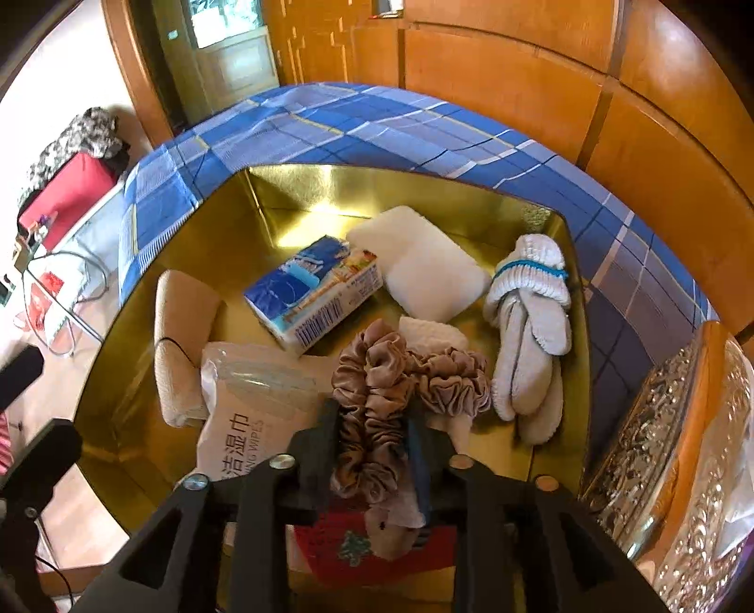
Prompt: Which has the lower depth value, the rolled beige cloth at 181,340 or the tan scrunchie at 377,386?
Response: The tan scrunchie, I think.

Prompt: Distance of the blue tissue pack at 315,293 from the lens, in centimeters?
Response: 15.8 centimeters or so.

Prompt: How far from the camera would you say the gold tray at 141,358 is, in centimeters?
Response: That's 17.3 centimeters.

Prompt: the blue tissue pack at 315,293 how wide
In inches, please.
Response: Maybe 2.8 inches.

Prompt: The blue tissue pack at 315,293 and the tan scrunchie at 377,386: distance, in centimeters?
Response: Just about 6.9 centimeters.

